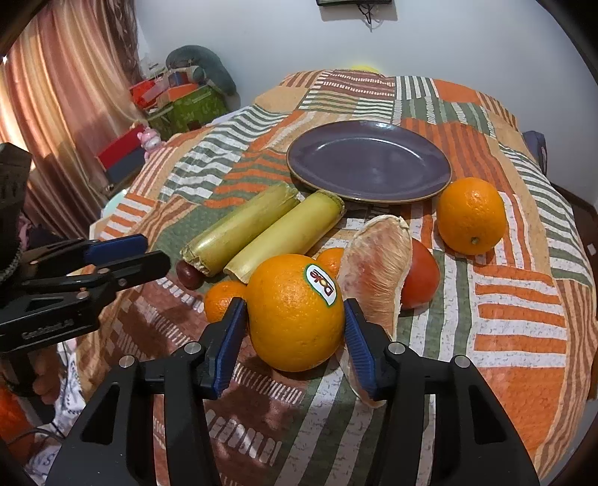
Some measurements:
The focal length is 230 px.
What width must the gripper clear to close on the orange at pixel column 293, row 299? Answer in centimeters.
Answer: 4.6
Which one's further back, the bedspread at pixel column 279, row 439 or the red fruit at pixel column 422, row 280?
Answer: red fruit
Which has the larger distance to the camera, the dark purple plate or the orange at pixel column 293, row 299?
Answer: dark purple plate
